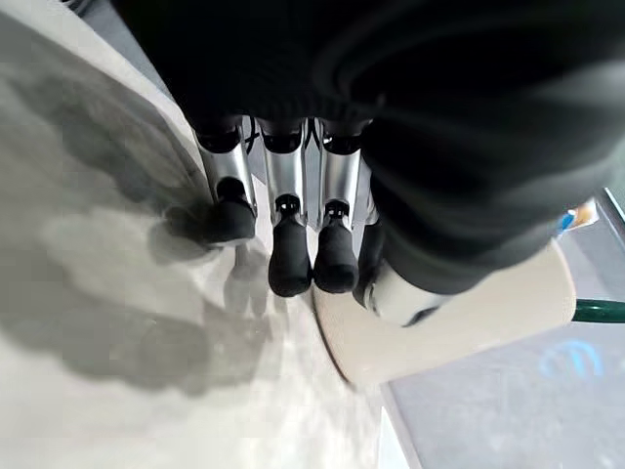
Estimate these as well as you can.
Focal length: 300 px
**From the camera's point of view, is the spot at pixel (507,251) or the spot at pixel (229,354) farther away? Answer in JSON.**
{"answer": "spot at pixel (229,354)"}

**Tell me if the spot at pixel (183,227) is farther away than the spot at pixel (13,24). Answer in JSON.**
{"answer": true}

**The spot at pixel (507,251) to the spot at pixel (347,114), how far, in cm? Answer in JSON.**
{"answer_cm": 4.6}

